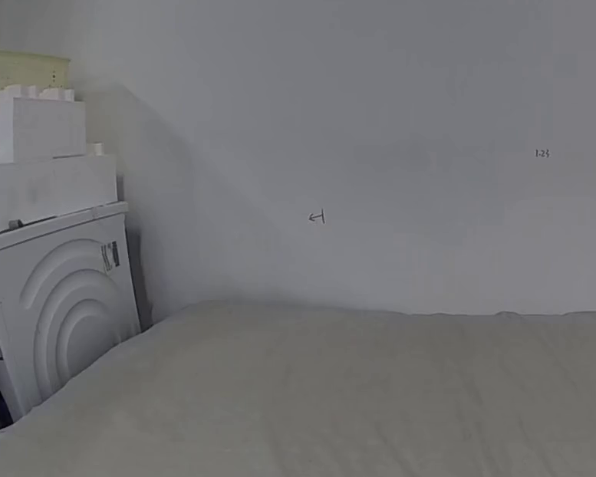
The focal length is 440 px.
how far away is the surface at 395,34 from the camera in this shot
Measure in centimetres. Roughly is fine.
118 centimetres

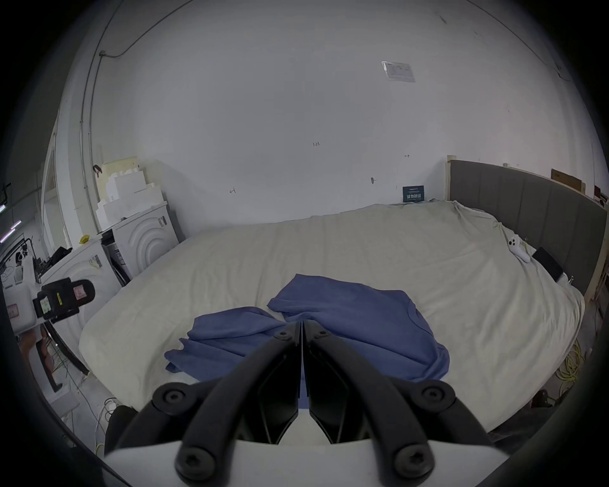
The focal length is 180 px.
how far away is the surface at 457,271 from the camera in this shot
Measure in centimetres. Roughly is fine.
42 centimetres

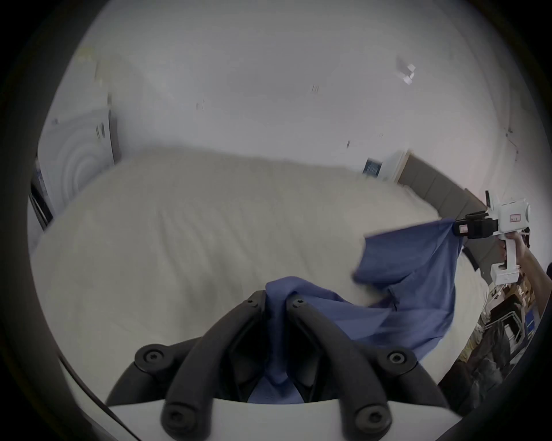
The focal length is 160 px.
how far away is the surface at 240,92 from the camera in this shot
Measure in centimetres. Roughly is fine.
72 centimetres

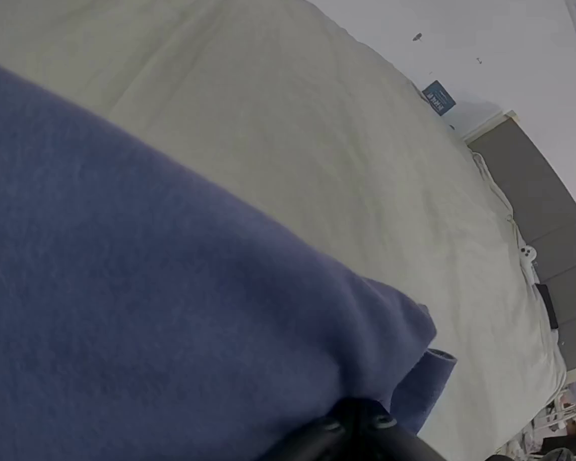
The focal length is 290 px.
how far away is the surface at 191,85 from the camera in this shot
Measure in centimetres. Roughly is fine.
17 centimetres

